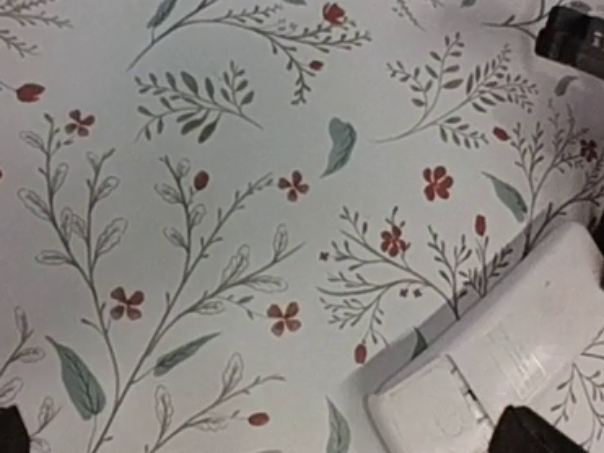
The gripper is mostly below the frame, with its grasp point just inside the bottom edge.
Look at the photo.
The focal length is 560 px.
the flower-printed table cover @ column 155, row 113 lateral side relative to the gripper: left
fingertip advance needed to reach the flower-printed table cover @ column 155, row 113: 6.1 inches
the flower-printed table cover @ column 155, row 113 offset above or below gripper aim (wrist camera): up 0.4 inches
